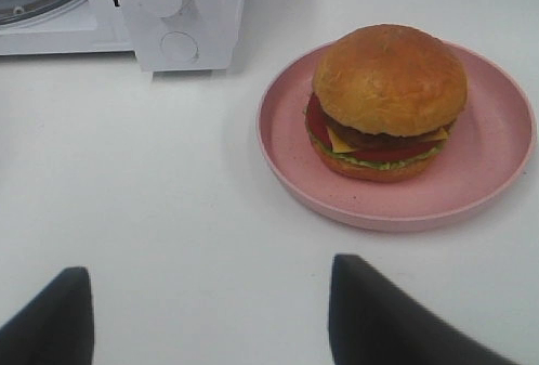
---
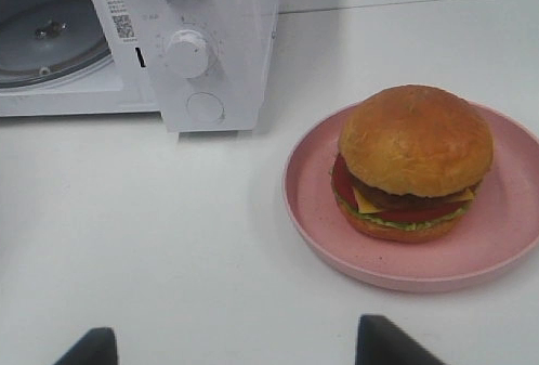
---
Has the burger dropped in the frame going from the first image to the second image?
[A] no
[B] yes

[B] yes

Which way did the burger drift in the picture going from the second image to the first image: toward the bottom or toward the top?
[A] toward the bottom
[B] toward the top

[B] toward the top

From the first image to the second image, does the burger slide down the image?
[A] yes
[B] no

[A] yes

